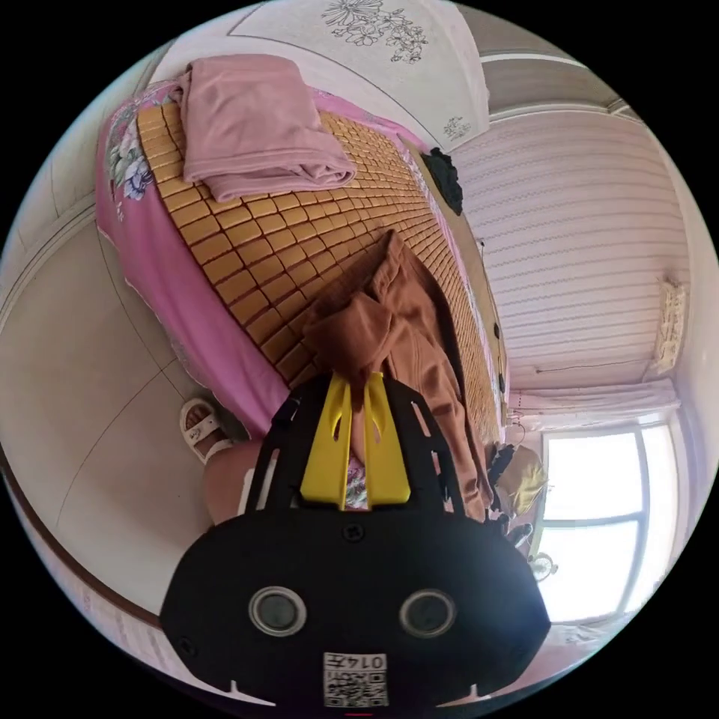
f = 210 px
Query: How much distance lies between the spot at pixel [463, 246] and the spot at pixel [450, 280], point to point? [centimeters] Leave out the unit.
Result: 70.0
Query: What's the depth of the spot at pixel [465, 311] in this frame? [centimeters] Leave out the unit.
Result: 87.6
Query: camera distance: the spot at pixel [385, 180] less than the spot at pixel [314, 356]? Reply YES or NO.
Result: NO
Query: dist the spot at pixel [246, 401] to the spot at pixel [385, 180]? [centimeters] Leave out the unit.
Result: 67.0
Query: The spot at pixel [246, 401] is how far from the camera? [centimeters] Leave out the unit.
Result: 22.3
